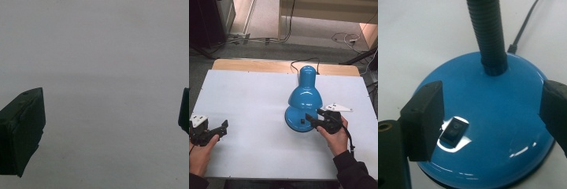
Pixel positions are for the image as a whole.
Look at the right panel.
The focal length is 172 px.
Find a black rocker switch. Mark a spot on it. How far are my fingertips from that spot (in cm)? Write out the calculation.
Where the fingertips would meet: pixel (493, 107), depth ~ 11.2 cm
Black rocker switch: pixel (453, 131), depth ~ 13.3 cm
Ahead = object depth - fingertip depth = 13.3 - 11.2 = 2.1 cm
Right of the fingertips ~ -2.9 cm
Down from the fingertips ~ 2.0 cm
Total distance = sqrt(ahead**2 + right**2 + down**2) = sqrt(2.1**2 + (-2.9)**2 + 2.0**2) = 4.1 cm
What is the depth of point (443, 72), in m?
0.17
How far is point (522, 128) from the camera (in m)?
0.13
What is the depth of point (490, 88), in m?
0.15
